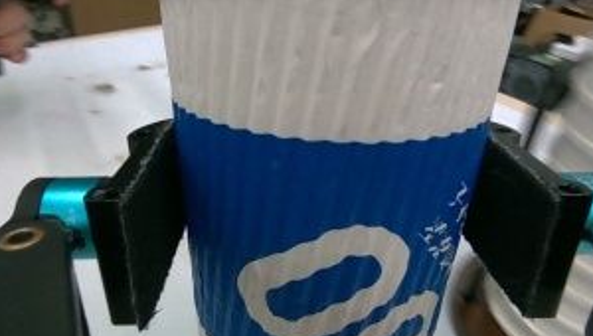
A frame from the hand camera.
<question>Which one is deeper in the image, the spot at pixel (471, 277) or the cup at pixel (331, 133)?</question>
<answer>The spot at pixel (471, 277).</answer>
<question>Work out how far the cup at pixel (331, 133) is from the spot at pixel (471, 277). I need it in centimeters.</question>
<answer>19.4 centimeters.</answer>
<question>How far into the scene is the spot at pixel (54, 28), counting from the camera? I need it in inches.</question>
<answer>85.3 inches.</answer>
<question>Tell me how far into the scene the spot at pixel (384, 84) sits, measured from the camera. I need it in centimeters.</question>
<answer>6.2 centimeters.</answer>
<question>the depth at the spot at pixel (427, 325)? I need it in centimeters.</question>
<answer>9.1 centimeters.</answer>
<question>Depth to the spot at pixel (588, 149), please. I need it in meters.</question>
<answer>0.154 meters.</answer>
